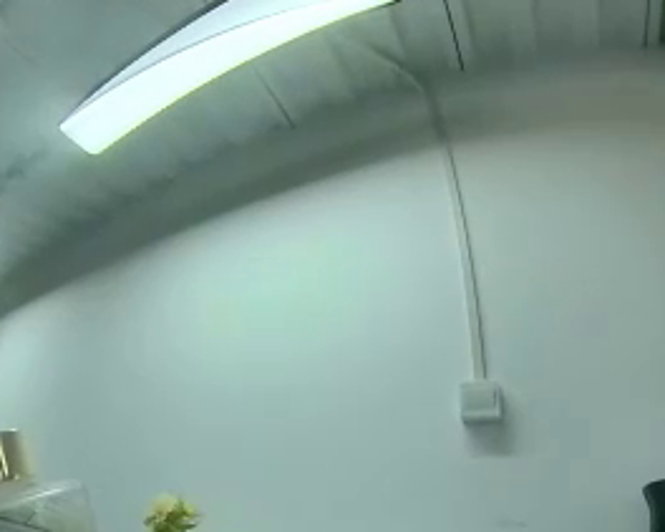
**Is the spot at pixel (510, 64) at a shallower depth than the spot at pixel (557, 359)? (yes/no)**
no

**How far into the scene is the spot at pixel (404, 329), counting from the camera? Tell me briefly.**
Estimated at 1.00 m.

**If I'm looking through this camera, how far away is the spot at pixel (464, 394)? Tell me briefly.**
Estimated at 0.80 m.

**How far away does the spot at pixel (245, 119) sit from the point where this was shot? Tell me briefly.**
Close to 1.74 m.

